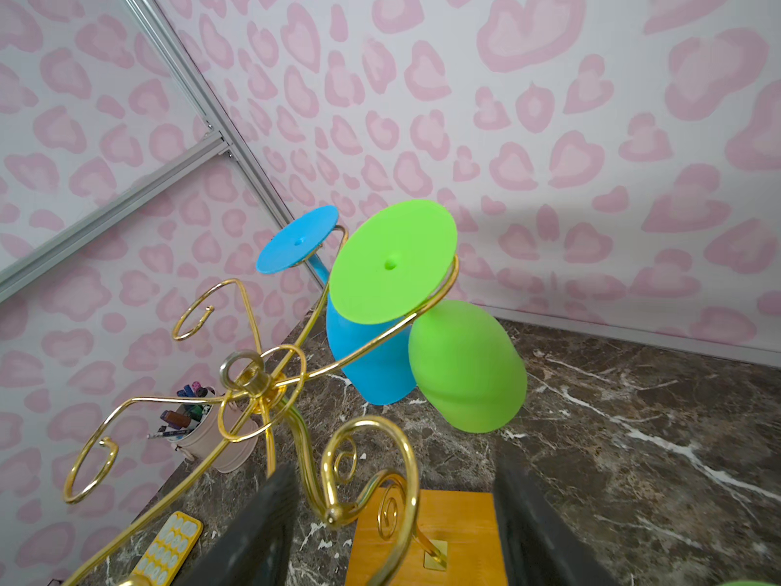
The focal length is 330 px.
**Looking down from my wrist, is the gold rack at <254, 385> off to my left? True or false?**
true

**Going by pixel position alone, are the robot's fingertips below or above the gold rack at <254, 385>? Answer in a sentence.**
The robot's fingertips appear below the gold rack at <254, 385> in the image.

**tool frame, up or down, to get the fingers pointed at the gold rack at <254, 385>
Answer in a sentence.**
To aim directly at the gold rack at <254, 385>, the end effector must shift, in its own frame, down.

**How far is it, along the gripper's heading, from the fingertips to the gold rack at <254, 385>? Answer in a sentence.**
Along the tool axis, the gold rack at <254, 385> sits beyond the tool tip by 7.6 cm.

